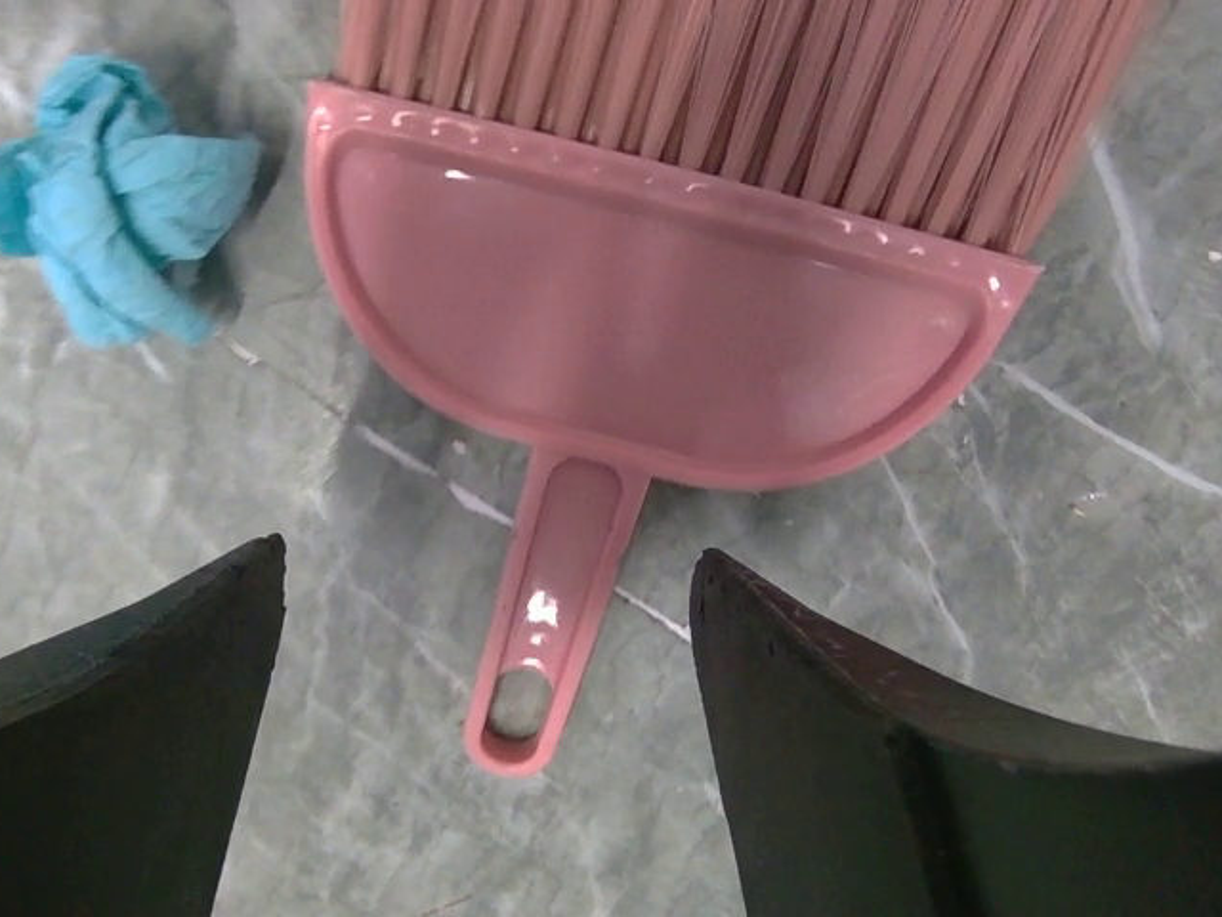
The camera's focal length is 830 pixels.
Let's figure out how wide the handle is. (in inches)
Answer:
0.8 in
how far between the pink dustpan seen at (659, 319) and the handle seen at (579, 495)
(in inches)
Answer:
1.5 in
